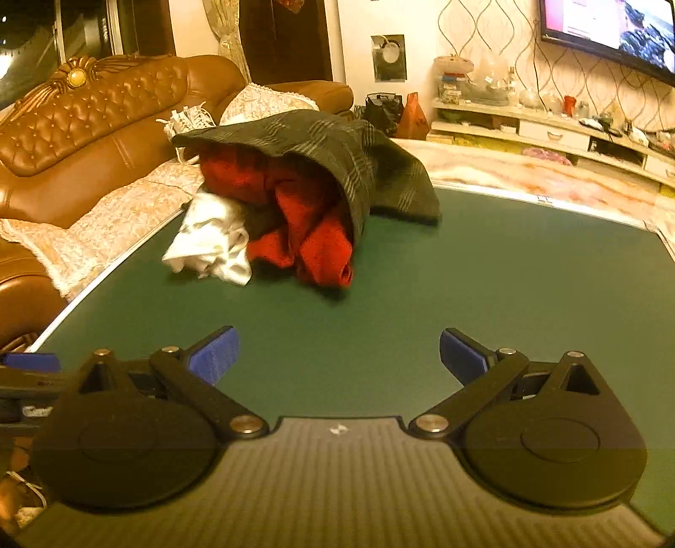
Input: Locate a red garment and estimate the distance from the camera (inches).
Output: <312, 228>, 12.8 inches
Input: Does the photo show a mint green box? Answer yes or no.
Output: No.
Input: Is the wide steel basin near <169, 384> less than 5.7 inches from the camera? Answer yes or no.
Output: I can't spot any wide steel basin.
Input: the depth at the spot at <437, 422>, in inches?
Output: Approximately 2.2 inches.
Input: Does this frame include the crumpled white garment? Answer yes or no.
Output: Yes.
